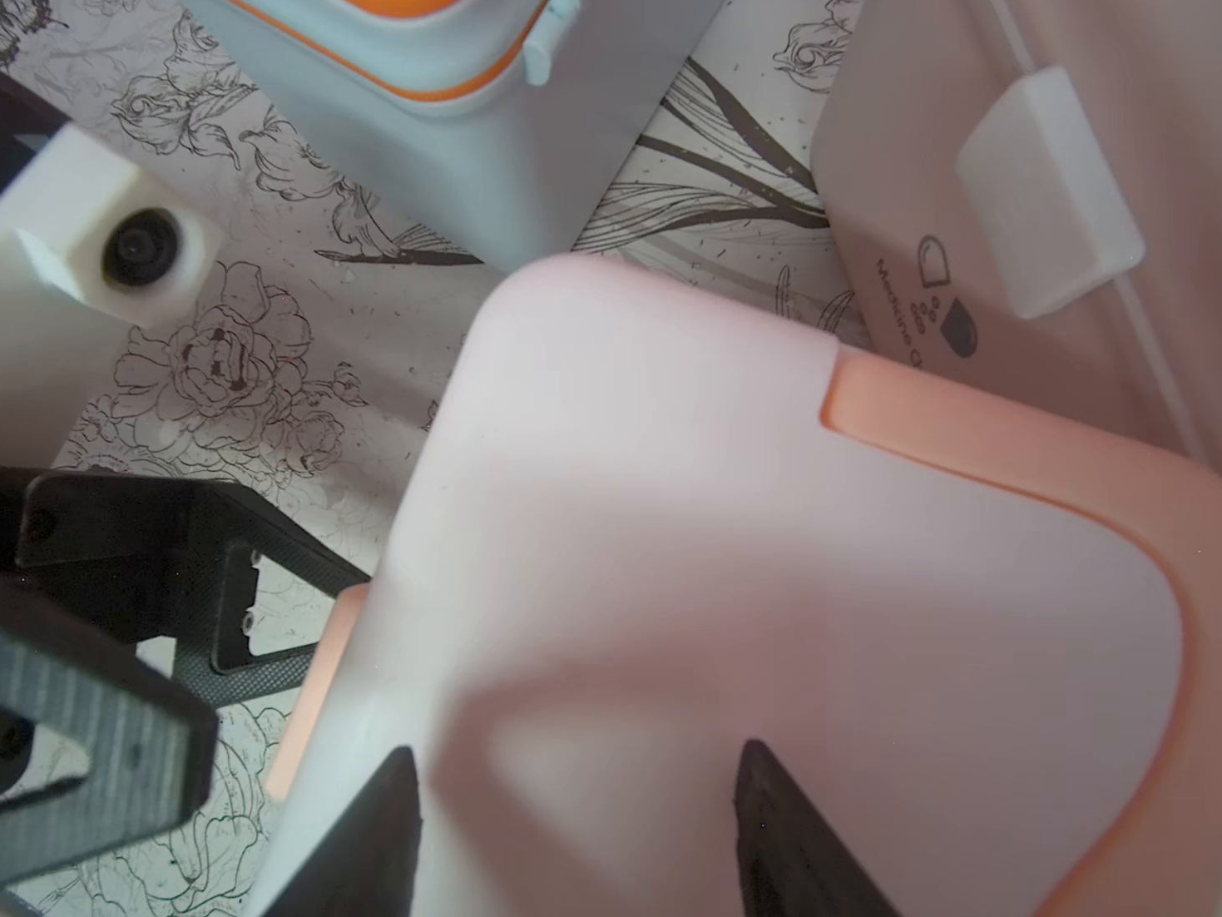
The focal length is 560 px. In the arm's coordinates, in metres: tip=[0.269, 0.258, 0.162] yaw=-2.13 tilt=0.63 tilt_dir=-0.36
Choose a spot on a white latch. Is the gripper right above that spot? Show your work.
White latch: at (1056, 219)
Where the gripper would land: (580, 767)
Error right in the picture ≈ 0.103 m
Error up in the picture ≈ 0.105 m
Picture right, in the arm's axes = (cos(yaw), sin(yaw)) = (cos(-2.13), sin(-2.13)) = (-0.531, -0.848)
Picture up, in the arm's axes = (-sin(yaw), cos(yaw)) = (0.848, -0.531)
Move = error right × picture right + error up × picture up = 0.103 × (-0.531, -0.848) + 0.105 × (0.848, -0.531) = (0.034, -0.143) m
Goal = tip + move = (0.269, 0.258) + (0.034, -0.143) = (0.303, 0.115) m
Distance to move = √(0.034² + (-0.143)²) = 0.147 m
Lined up (within 0.02 m)? 0.147 ≥ 0.02, so no
